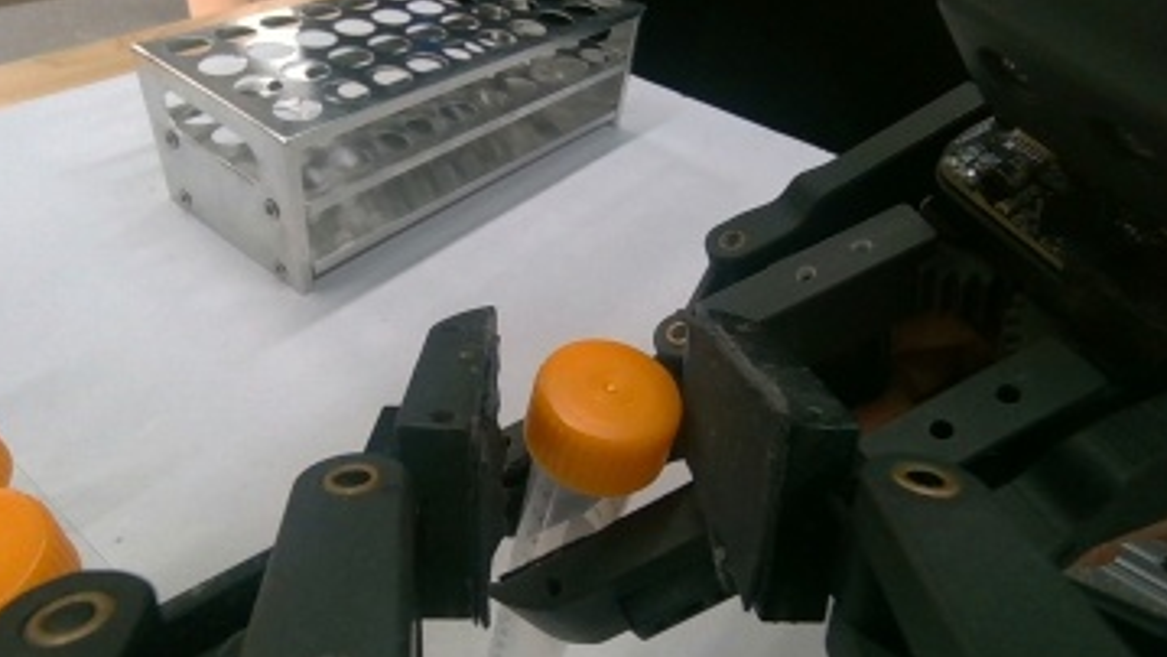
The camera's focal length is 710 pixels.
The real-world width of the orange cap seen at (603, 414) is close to 1.9 cm.
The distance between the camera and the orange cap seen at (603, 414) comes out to 9.3 cm.
